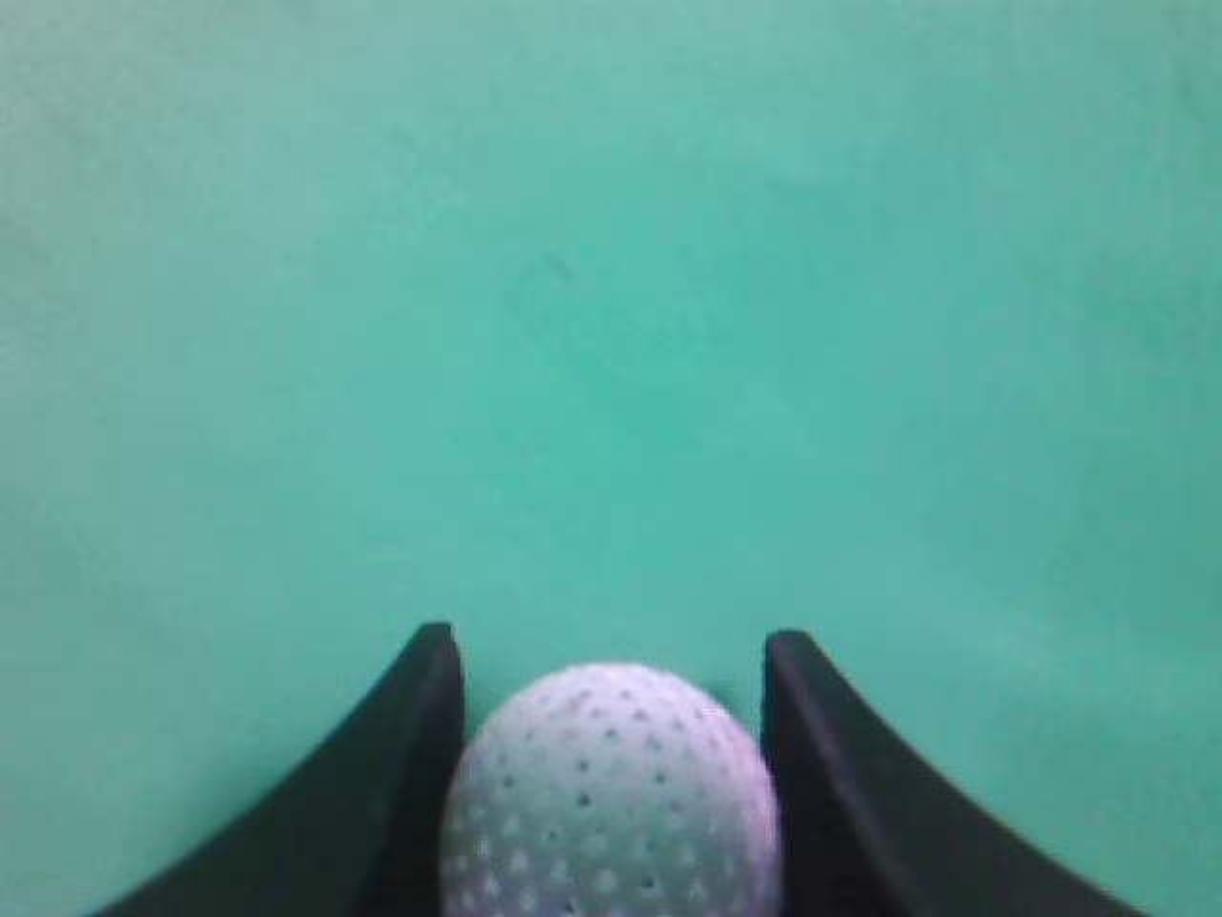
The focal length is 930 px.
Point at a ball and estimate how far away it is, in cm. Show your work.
Location: (613, 791)
Endpoints: (451, 789), (772, 789)
Size in the image = 772 - 451 = 321 px
Physical size ≈ 3.5 cm
Depth = focal length × physical size / size in the image = 930 × 3.5 / 321 = 10.1 cm
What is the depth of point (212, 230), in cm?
14.8
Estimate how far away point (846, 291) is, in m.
0.146
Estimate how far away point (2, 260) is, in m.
0.151
